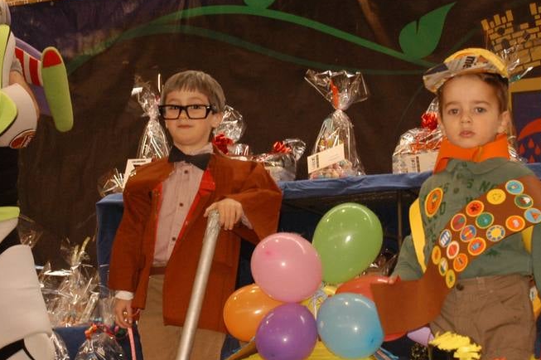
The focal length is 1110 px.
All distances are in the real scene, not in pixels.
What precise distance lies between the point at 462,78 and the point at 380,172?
2.84 meters

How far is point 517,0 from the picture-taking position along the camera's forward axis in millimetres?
5433

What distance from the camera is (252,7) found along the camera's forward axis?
6.04 metres

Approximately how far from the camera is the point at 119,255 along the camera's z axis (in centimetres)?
338

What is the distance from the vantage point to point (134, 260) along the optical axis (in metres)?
3.37

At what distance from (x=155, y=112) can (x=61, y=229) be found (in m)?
1.32

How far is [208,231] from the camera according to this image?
9.51 feet

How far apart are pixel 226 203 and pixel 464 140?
68 cm

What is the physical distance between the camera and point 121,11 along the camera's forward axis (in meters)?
6.37

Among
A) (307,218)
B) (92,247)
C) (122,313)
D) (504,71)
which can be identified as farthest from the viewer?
(92,247)

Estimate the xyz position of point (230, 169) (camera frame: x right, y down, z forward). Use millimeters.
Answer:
(-118, -31, 3321)

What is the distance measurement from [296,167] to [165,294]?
7.51 ft

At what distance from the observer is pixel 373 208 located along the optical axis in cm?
502

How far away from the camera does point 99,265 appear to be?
4933 millimetres

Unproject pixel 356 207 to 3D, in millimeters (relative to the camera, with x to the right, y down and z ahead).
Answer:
(221, 71, 2842)

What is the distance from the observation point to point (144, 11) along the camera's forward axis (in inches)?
249

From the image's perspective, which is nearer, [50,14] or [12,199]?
[12,199]

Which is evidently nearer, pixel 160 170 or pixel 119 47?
pixel 160 170

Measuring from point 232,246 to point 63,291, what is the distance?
2360 millimetres

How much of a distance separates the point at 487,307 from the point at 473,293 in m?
0.05

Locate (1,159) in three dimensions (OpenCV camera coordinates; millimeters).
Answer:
(-841, -63, 3501)

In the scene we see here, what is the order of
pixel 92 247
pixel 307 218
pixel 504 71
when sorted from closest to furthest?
pixel 504 71
pixel 307 218
pixel 92 247

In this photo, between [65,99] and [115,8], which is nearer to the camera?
[65,99]
